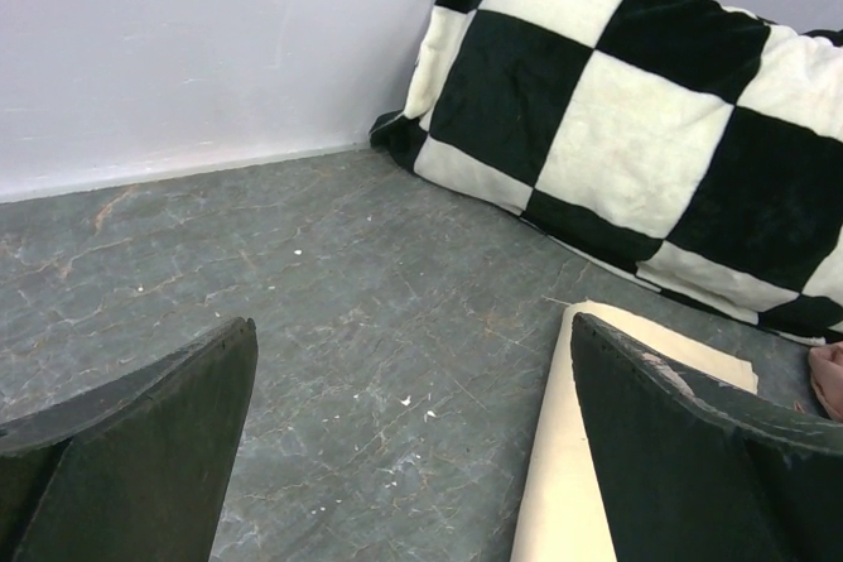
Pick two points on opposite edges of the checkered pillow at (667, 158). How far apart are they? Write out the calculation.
Physical size ≈ 30.7 cm
Edge pixels: (643, 282), (699, 0)
Size in the image = √((699 − 643)² + (282 − 0)²) = 288 px
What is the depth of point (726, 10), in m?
0.57
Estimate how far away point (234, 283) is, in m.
0.55
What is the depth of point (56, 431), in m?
0.07
